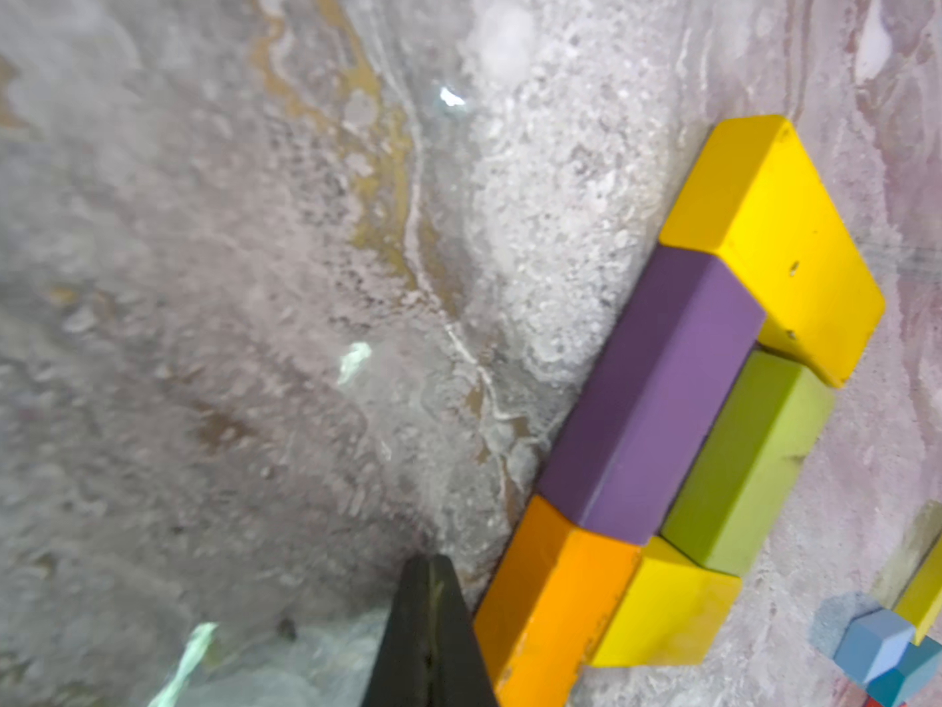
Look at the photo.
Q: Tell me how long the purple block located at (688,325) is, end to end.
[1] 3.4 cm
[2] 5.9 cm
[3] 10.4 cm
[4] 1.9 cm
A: 2
